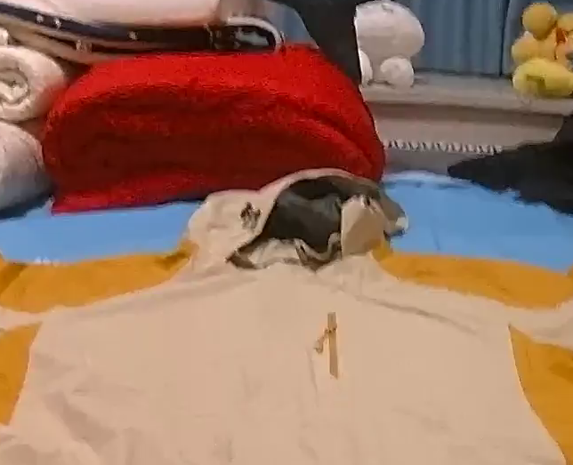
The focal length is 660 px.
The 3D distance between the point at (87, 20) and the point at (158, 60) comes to 17.7 cm.
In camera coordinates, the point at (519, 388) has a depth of 53.7 cm.
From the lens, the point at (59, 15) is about 115.4 cm away.
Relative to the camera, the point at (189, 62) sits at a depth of 111.2 cm.
